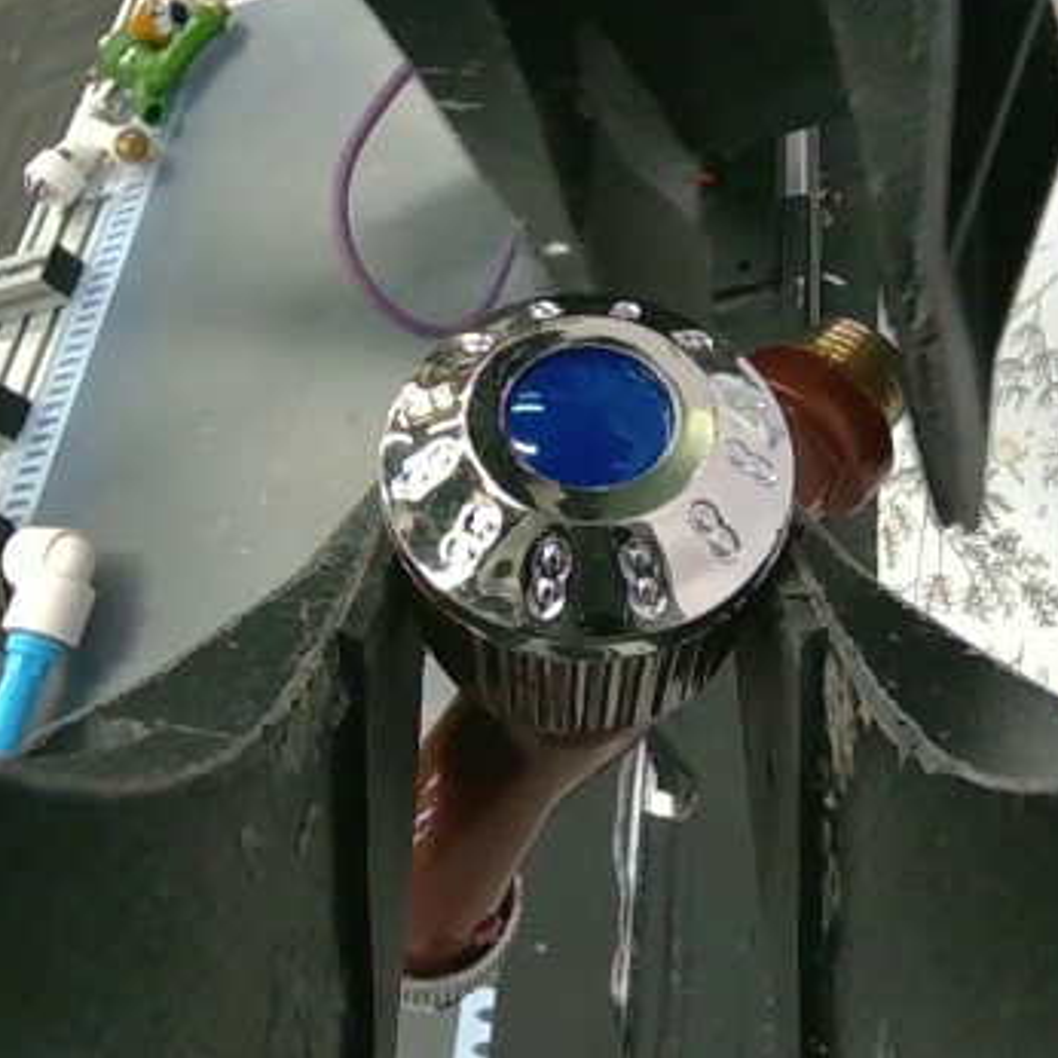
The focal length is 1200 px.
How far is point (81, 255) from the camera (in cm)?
81.7
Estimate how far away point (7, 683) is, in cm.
58.7
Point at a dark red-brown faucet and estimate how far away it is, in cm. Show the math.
Location: (597, 478)
Edge pixels: (380, 463), (683, 701)
Apparent size = sqrt((683 - 380)^2 + (701 - 463)^2) = 385 px
Real size ≈ 3.7 cm
Depth = focal length * real size / apparent size = 1200 * 3.7 / 385 = 11.5 cm
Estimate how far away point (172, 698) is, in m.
0.08
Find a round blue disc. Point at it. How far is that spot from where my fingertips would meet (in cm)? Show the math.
Where the fingertips would meet: at (586, 503), depth ≈ 14.9 cm
Round blue disc: at (591, 417), depth ≈ 11.8 cm
Forward = object depth - fingertip depth = 11.8 - 14.9 = -3.1 cm
Right of the fingertips ≈ 0.1 cm
Down from the fingertips ≈ -1.2 cm
Distance = sqrt(forward^2 + right^2 + down^2) = sqrt((-3.1)^2 + 0.1^2 + (-1.2)^2) = 3.3 cm
